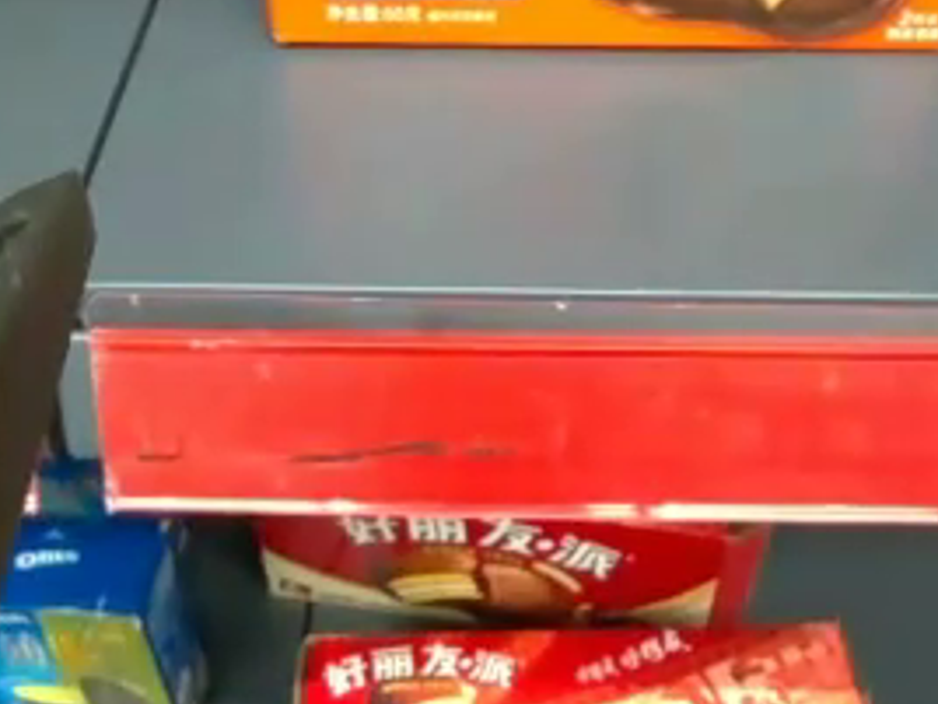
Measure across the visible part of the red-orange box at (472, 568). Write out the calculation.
Real size ≈ 25.2 cm
Edges: (267, 566), (753, 573)
Size in pixels = √((753 - 267)² + (573 - 566)²) = 486 px
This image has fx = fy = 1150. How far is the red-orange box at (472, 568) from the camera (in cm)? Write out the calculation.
Distance = focal length × real size / size in pixels = 1150 × 25.2 / 486 = 59.6 cm
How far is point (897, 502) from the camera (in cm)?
24.2
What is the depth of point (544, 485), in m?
0.243
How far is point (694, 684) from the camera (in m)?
0.481
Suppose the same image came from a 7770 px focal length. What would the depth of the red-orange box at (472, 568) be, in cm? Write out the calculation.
Distance = focal length × real size / size in pixels = 7770 × 25.2 / 486 = 402.9 cm
